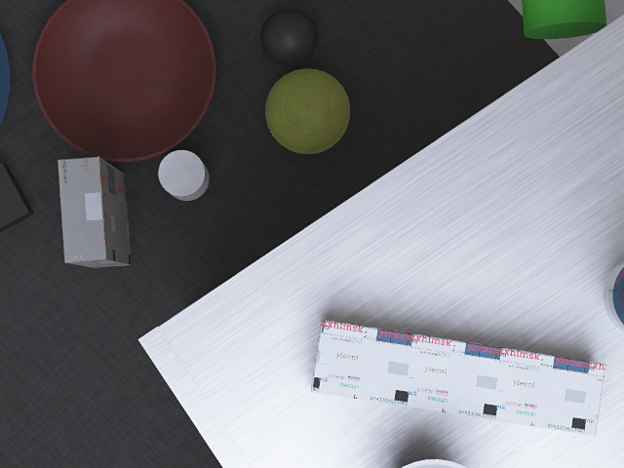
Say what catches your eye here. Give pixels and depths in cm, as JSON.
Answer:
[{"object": "bowl", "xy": [124, 75], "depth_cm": 135.7}, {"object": "box", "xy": [458, 377], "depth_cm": 88.8}]

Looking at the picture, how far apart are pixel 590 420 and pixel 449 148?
20.5cm

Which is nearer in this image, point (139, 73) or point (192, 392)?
point (192, 392)

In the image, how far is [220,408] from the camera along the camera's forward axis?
92.4 cm

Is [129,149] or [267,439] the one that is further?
[129,149]

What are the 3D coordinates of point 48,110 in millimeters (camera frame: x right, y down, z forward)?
(-257, -120, 1329)

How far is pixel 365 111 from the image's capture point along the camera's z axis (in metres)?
1.359

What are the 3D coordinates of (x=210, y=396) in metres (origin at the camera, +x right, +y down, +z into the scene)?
(-0.069, 0.110, 0.924)

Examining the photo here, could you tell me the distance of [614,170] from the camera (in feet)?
3.058

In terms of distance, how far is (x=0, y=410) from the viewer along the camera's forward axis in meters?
1.344

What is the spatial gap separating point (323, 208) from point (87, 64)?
275 millimetres

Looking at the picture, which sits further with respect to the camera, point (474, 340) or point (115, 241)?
point (115, 241)

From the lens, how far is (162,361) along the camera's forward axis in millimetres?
925

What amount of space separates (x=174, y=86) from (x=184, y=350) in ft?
1.604

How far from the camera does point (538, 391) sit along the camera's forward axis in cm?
88.8

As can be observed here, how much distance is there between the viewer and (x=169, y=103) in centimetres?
135.5

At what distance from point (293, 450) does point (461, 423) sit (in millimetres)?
115

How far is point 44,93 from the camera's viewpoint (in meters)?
1.333
